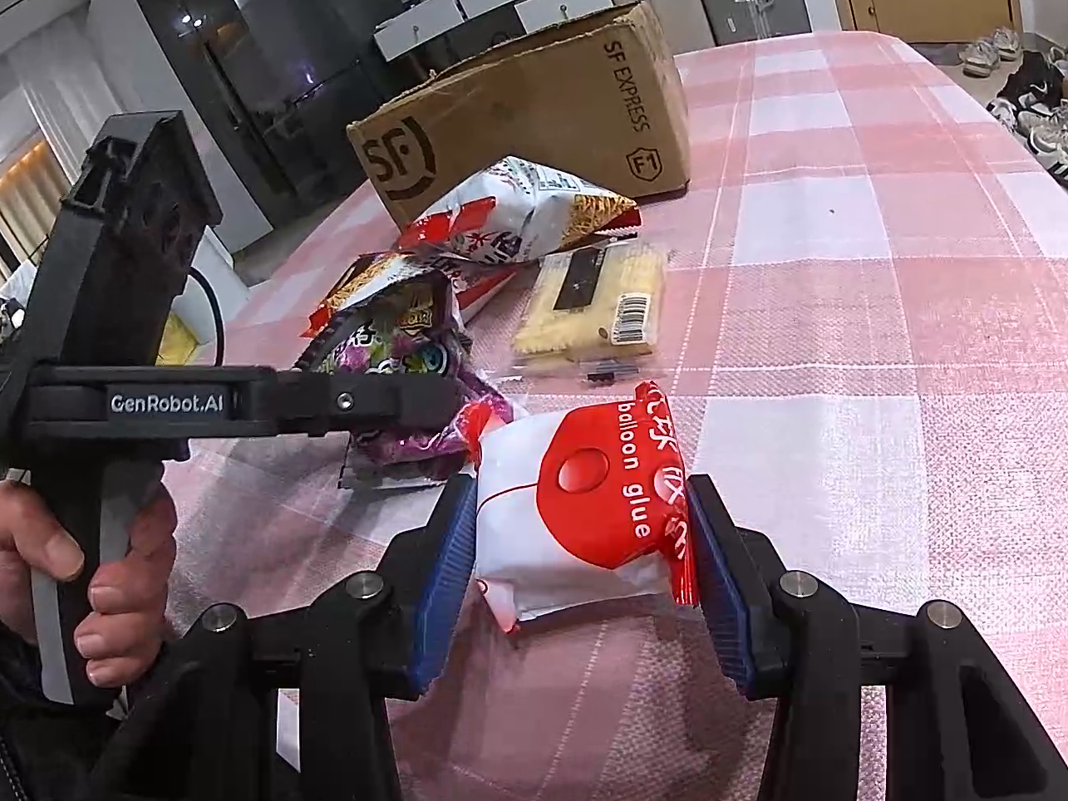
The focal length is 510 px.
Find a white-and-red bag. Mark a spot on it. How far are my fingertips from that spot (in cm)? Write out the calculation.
Where the fingertips would meet: pixel (581, 502), depth: about 12.9 cm
White-and-red bag: pixel (580, 494), depth: about 11.6 cm
Ahead = object depth - fingertip depth = 11.6 - 12.9 = -1.3 cm
Right of the fingertips: about 0.0 cm
Down from the fingertips: about -0.6 cm
Straight-line distance = sqrt(ahead^2 + right^2 + down^2) = sqrt((-1.3)^2 + 0.0^2 + (-0.6)^2) = 1.4 cm
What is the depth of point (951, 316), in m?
0.15
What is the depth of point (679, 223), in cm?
27.3
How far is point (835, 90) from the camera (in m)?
0.35
